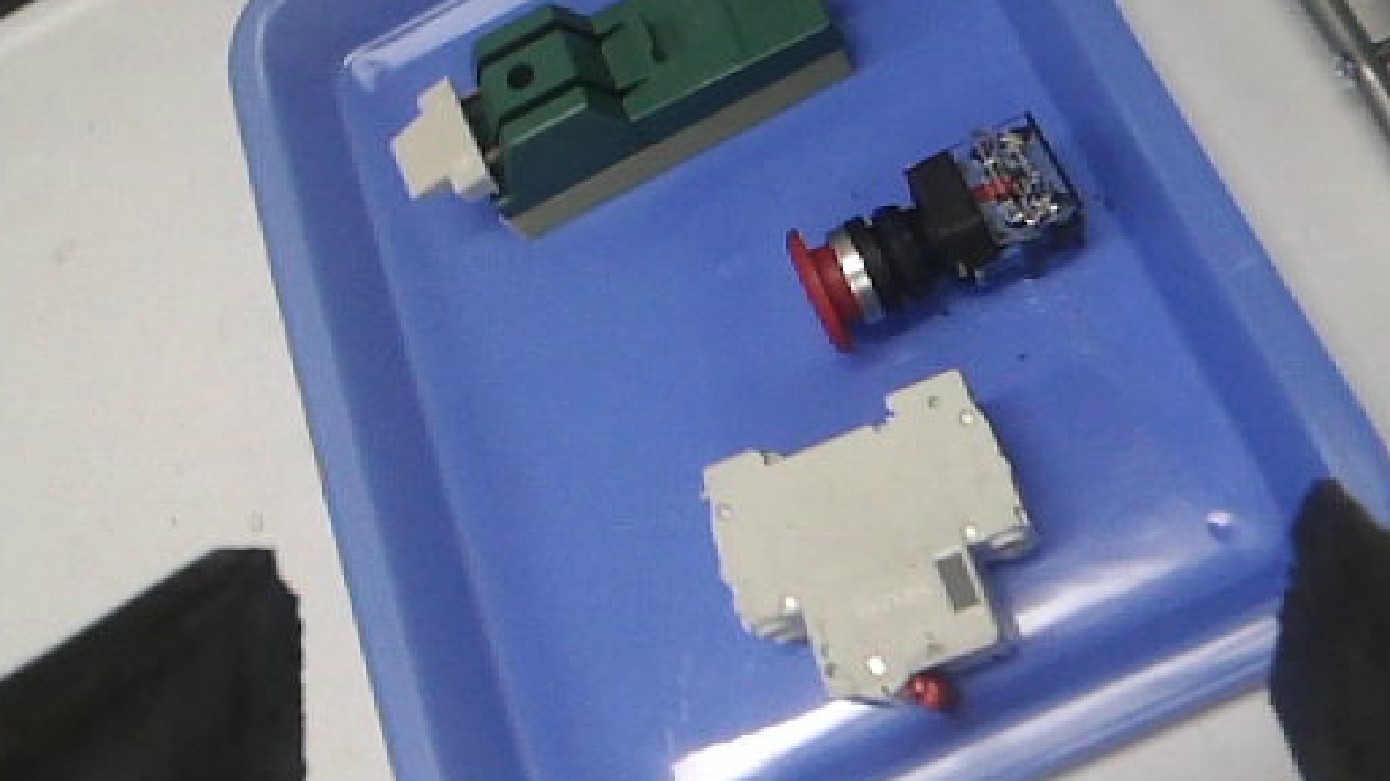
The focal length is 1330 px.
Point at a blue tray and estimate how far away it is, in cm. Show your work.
Pixel: (627, 771)
Endpoints: (328, 500), (1181, 122)
Apparent size = √((1181 - 328)² + (500 - 122)²) = 933 px
Actual size ≈ 25.6 cm
Distance from the camera = focal length · actual size / apparent size = 1330 · 25.6 / 933 = 36.5 cm
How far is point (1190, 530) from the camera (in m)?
0.337
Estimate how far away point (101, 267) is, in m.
0.470
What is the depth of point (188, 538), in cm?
42.4
